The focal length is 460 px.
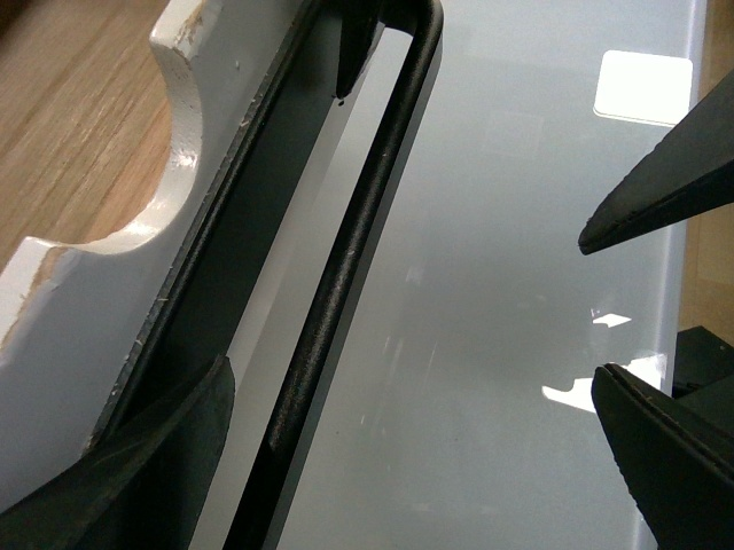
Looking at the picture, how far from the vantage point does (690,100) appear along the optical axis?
0.30 metres

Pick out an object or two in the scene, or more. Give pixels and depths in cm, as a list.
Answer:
- handle (343,288): 9.7 cm

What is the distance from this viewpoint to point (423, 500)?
231mm

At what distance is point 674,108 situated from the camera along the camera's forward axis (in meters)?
0.30

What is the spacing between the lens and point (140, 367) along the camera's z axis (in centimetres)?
8.7

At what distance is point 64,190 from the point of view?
0.16m

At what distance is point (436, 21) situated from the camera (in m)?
0.12

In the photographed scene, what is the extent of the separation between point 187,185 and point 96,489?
0.06 m

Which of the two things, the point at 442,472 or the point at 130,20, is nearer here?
the point at 130,20

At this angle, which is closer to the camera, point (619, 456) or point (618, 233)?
point (619, 456)

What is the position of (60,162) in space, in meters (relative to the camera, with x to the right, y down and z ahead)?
(-0.112, -0.044, 0.166)

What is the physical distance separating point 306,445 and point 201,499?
0.88 inches

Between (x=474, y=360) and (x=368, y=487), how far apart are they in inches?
3.48

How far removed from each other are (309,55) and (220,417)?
0.09m

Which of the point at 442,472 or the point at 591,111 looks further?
the point at 591,111

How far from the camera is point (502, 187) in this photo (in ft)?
0.96

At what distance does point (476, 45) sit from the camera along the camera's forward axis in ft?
1.13

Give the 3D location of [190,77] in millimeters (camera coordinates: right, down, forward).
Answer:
(-33, -38, 85)
